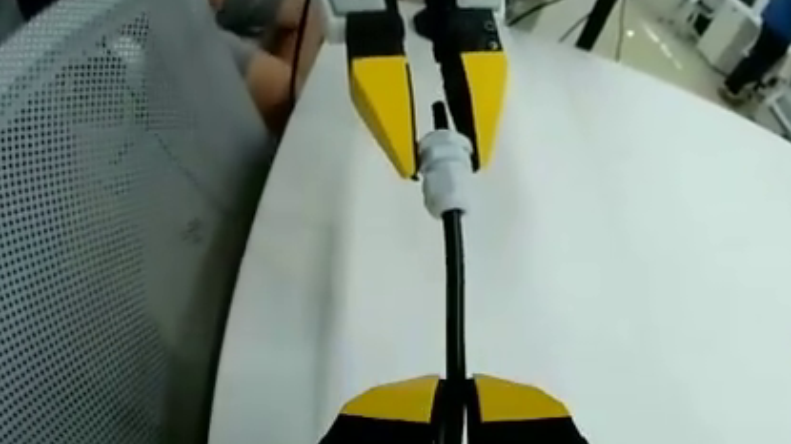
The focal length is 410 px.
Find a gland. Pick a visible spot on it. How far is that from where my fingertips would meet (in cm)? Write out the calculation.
Where the fingertips would meet: at (453, 369), depth ≈ 12.5 cm
Gland: at (443, 164), depth ≈ 15.3 cm
Ahead = object depth − fingertip depth = 15.3 − 12.5 = 2.8 cm
Right of the fingertips ≈ -0.3 cm
Down from the fingertips ≈ -6.9 cm
Total distance = √(ahead² + right² + down²) = √(2.8² + (-0.3)² + (-6.9)²) = 7.5 cm
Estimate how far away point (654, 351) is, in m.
0.267
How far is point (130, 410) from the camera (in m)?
0.134
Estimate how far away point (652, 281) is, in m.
0.314
